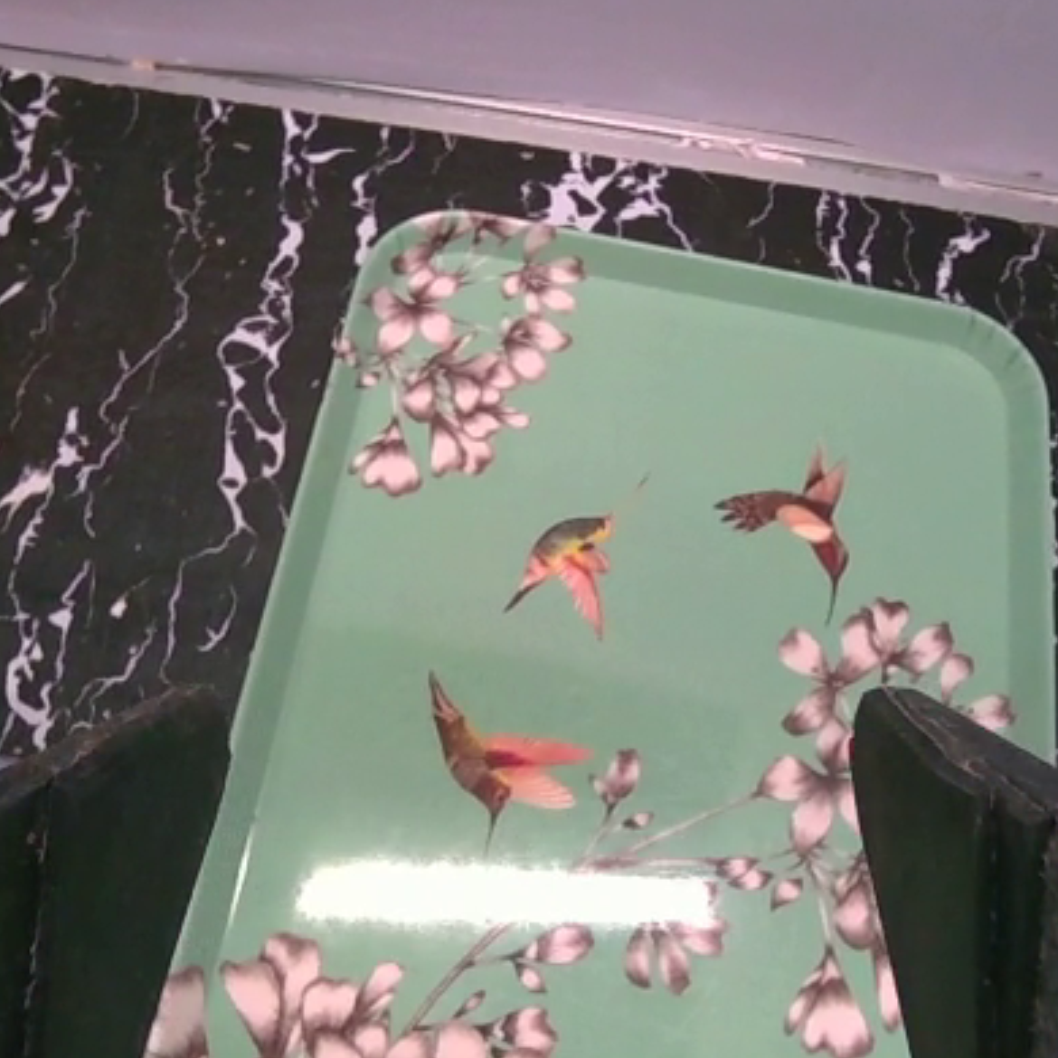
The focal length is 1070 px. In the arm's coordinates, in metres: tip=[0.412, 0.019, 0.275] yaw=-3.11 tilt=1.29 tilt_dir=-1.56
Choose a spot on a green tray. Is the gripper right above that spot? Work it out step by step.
Green tray: pixel (622, 1010)
Where the gripper would land: (499, 913)
Gap right in the picture ≈ 0.044 m
Gap up in the picture ≈ -0.033 m
Picture right, in the arm's axes = (cos(yaw), sin(yaw)) = (cos(-3.11), sin(-3.11)) = (-1.000, -0.032)
Picture up, in the arm's axes = (-sin(yaw), cos(yaw)) = (0.032, -1.000)
Move = gap right * picture right + gap up * picture up = 0.044 * (-1.000, -0.032) + (-0.033) * (0.032, -1.000) = (-0.045, 0.032) m
New position = tip + move = (0.412, 0.019) + (-0.045, 0.032) = (0.367, 0.051) m
Length of the move = sqrt((-0.045)^2 + 0.032^2) = 0.055 m
Lined up (within 0.02 m)? 0.055 >= 0.02, so no
